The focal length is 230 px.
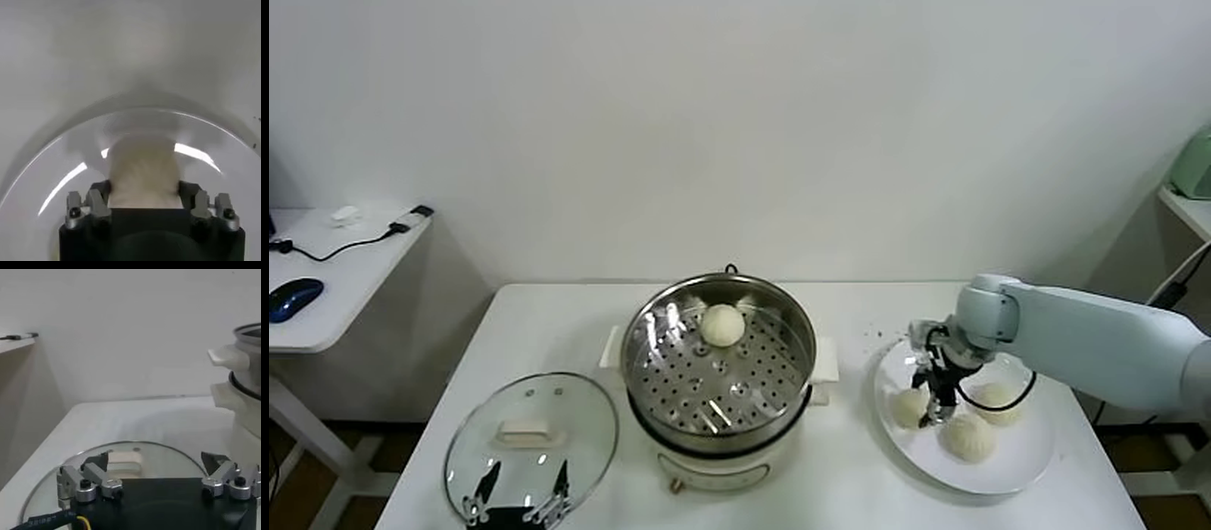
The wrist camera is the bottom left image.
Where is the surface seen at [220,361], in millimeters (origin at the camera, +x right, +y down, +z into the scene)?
(117, -49, 298)

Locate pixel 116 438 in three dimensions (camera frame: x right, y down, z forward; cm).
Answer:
(-3.0, 8.6, 52.1)

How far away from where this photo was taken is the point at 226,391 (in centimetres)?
34.4

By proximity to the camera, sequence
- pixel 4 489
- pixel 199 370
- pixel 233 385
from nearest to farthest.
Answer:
pixel 233 385 → pixel 4 489 → pixel 199 370

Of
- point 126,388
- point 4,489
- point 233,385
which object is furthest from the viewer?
point 126,388

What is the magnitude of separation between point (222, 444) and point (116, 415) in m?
0.287

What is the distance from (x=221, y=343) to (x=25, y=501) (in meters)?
0.580

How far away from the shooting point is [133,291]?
61.4cm

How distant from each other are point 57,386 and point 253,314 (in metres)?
0.599

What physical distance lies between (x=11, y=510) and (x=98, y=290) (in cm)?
54.1

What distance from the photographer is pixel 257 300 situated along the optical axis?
570 mm

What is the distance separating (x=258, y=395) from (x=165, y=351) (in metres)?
0.406

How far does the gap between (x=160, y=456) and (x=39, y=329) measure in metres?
0.518

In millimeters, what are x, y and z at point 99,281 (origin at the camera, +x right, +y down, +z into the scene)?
(-82, -311, 619)

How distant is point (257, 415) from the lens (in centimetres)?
29.0

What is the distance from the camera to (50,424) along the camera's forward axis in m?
0.802

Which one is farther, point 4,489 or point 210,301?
point 210,301

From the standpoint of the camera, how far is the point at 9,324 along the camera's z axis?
0.704 metres

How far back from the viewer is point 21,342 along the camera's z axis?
0.643 metres

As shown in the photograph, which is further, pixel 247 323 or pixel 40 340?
pixel 40 340

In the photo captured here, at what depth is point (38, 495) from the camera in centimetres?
38.5

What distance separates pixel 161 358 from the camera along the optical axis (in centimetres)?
66.8

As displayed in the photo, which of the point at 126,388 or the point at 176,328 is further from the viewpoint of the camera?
the point at 126,388
